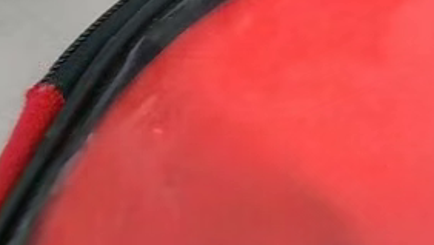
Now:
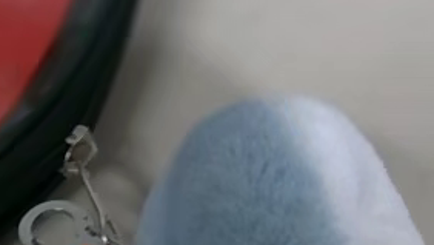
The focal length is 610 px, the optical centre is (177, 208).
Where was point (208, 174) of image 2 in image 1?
moved
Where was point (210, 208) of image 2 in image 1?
moved
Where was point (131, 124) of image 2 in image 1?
out of view
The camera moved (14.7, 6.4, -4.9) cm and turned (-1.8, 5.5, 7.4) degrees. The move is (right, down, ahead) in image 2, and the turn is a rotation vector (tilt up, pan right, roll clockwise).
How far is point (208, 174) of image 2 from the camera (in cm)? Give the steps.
Same point in image 1: it moved, so can't triangulate
Estimated depth ≈ 9.2 cm
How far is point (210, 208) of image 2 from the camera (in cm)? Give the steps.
Same point in image 1: it moved, so can't triangulate
Estimated depth ≈ 8.8 cm
